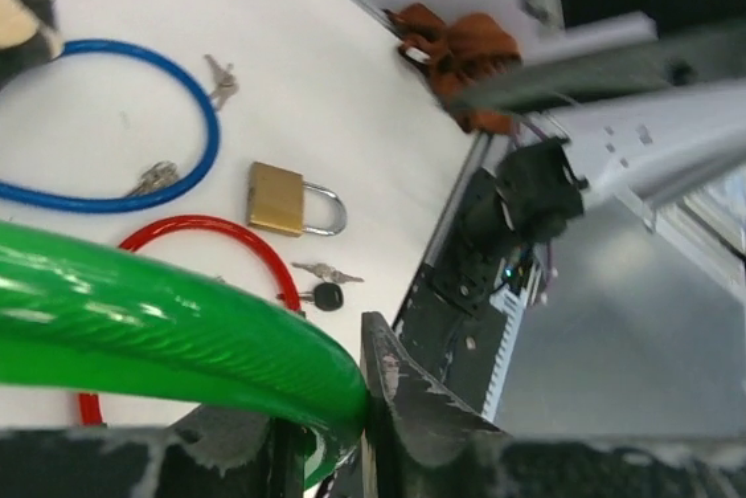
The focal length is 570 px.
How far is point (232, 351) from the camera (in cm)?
6.4
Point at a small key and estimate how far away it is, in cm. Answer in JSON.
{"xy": [327, 298], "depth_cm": 51.9}
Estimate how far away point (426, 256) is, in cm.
60.7
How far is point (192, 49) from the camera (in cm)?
57.9
